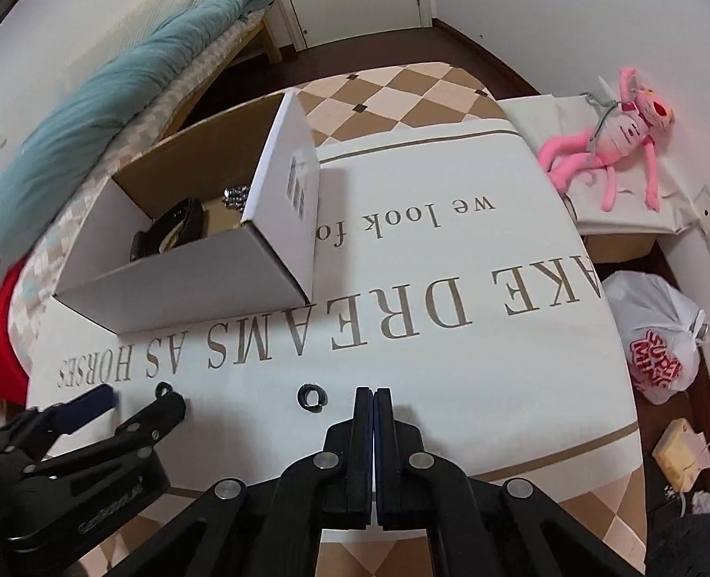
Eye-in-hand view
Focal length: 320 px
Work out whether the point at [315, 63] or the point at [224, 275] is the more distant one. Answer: the point at [315, 63]
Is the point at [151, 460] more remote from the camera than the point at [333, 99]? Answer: nope
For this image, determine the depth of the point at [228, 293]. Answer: 15.8 cm
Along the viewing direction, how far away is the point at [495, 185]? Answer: 18.9 cm
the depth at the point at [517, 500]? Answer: 5.3 cm
